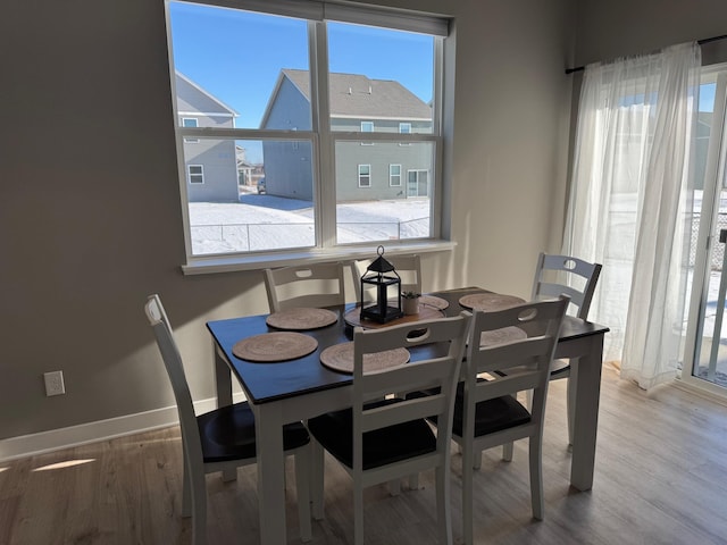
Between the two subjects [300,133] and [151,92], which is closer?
[151,92]

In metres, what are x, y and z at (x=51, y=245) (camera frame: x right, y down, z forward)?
(-1.55, -0.13, 2.42)

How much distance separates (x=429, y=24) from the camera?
3.20 meters

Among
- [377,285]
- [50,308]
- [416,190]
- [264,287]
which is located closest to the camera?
[377,285]

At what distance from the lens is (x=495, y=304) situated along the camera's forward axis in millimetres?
2344

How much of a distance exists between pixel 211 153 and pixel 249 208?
1.23 ft

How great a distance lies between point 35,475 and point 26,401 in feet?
1.23

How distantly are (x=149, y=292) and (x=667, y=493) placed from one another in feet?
8.84

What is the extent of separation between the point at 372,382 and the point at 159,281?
5.39 feet

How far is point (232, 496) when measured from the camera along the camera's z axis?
7.14 feet

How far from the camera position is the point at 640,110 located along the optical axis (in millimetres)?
3143

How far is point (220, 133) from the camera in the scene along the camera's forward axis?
2.79 metres

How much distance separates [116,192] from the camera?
2.51m

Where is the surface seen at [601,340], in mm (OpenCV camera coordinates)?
(1000, 284, 2049)

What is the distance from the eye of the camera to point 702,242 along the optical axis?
3010 mm

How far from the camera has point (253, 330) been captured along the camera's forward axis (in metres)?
2.04

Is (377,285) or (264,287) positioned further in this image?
(264,287)

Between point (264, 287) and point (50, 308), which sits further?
point (264, 287)

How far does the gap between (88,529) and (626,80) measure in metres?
3.86

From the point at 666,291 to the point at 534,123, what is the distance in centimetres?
149

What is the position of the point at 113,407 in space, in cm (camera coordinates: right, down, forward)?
(-137, 74, 267)

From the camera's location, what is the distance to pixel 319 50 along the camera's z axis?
2.96m

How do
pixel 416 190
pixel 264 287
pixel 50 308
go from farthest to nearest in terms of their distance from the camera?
pixel 416 190
pixel 264 287
pixel 50 308
